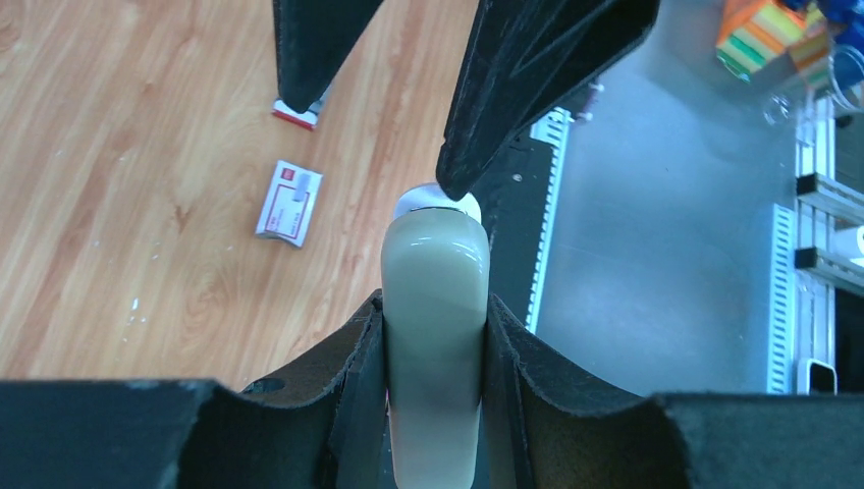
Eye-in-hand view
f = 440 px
**Find the distance between the small red-and-white printed box at (295, 183) and the camera.
Options: 104 cm | 62 cm | 38 cm | 23 cm**
38 cm

**How long is the small red-and-white printed box at (295, 183) in reality?
Options: 14 cm | 9 cm | 6 cm**
6 cm

**How broad is the small red-and-white printed box at (295, 183)? No need to be exact.**
4 cm

